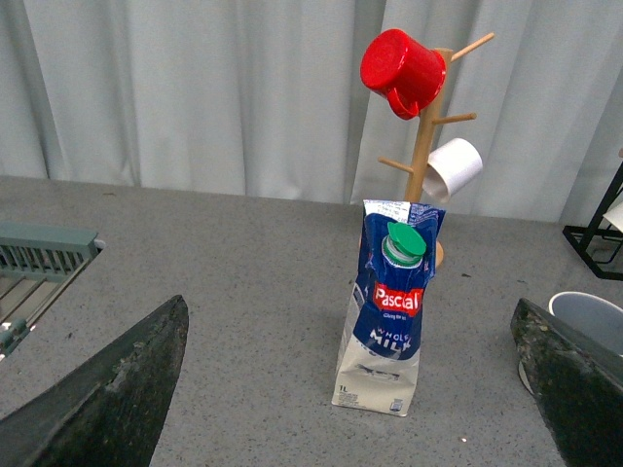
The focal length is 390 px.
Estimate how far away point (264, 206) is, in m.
0.701
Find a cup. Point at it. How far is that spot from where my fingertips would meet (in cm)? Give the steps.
Where the fingertips would meet: at (350, 310), depth ≈ 10.2 cm
Cup: at (405, 72), depth ≈ 39.9 cm
Forward = object depth − fingertip depth = 39.9 − 10.2 = 29.7 cm
Right of the fingertips ≈ 8.7 cm
Down from the fingertips ≈ -19.1 cm
Straight-line distance = √(forward² + right² + down²) = √(29.7² + 8.7² + (-19.1)²) = 36.4 cm
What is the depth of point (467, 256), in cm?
60.9
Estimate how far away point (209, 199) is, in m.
0.710
